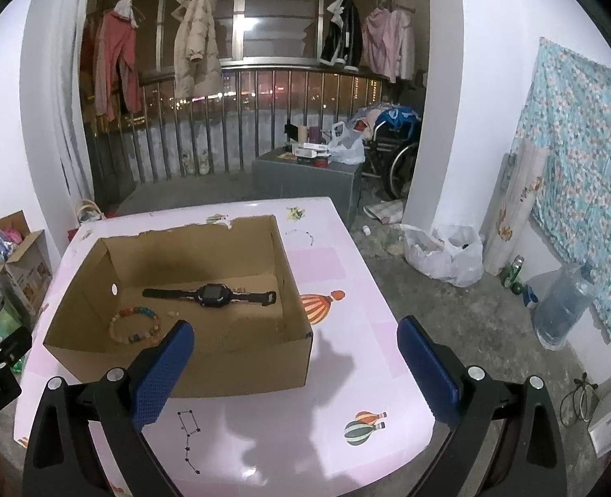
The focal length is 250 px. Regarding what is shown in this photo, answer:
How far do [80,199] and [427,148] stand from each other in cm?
197.3

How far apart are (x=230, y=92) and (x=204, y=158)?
2.154 ft

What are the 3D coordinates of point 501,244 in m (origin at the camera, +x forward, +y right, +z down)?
(1.091, 1.094, -0.026)

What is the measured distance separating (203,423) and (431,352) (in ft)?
0.866

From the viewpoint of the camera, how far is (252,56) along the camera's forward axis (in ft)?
5.888

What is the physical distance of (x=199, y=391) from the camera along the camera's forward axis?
0.744 ft

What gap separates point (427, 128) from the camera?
3.781 feet

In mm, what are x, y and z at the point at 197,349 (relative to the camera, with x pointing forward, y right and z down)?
(296, -144, 136)

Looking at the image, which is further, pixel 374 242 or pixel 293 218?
pixel 374 242

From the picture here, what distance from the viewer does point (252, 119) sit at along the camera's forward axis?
2.029 meters

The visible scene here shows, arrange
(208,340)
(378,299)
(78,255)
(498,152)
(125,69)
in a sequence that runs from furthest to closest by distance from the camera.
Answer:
(125,69), (498,152), (78,255), (378,299), (208,340)

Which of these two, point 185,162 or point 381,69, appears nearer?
point 381,69

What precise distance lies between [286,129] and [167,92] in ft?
3.792

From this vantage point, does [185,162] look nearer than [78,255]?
No

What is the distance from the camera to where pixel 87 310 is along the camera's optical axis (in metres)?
0.245

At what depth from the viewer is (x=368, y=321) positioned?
0.354m

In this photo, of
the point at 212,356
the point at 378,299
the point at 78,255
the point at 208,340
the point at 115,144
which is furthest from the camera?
the point at 115,144

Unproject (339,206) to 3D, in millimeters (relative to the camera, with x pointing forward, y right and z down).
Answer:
(1241, 169, -208)

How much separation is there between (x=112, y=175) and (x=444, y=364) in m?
2.645

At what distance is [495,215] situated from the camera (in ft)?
4.009

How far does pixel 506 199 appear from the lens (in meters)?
1.060

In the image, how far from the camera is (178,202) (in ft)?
5.581

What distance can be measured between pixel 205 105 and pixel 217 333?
2.180 metres
